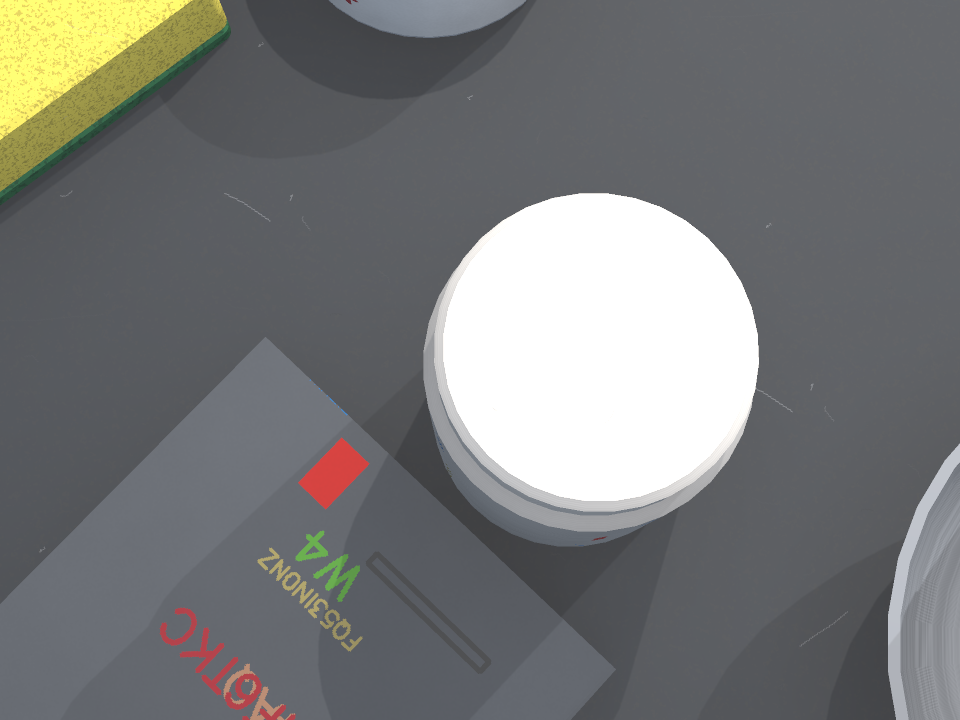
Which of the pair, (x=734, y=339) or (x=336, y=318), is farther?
(x=336, y=318)

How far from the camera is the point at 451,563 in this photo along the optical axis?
346 mm

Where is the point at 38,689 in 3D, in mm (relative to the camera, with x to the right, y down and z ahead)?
(-114, 85, 340)

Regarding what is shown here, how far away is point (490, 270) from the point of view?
11.04 inches

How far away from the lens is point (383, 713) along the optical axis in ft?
1.111

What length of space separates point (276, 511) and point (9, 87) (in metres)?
0.134

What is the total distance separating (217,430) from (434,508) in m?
0.062

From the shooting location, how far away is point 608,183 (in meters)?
0.384

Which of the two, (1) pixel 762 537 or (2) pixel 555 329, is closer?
(2) pixel 555 329

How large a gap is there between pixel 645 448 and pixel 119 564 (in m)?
0.152

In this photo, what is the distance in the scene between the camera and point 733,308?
27.9cm

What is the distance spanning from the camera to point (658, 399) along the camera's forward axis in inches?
10.84

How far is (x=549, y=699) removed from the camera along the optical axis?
0.339 metres

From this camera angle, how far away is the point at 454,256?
0.380 metres

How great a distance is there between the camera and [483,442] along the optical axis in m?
0.274

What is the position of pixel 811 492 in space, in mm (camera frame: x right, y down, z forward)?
(92, 37, 367)

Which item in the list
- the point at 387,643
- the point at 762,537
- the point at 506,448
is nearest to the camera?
the point at 506,448

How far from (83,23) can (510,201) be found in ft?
0.418

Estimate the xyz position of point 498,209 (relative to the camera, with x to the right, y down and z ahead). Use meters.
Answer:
(0.005, -0.044, 0.382)

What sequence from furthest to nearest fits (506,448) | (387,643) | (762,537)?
(762,537)
(387,643)
(506,448)

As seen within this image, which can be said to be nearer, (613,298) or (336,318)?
(613,298)

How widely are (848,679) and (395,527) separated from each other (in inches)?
5.12

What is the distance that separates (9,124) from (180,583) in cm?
13.0
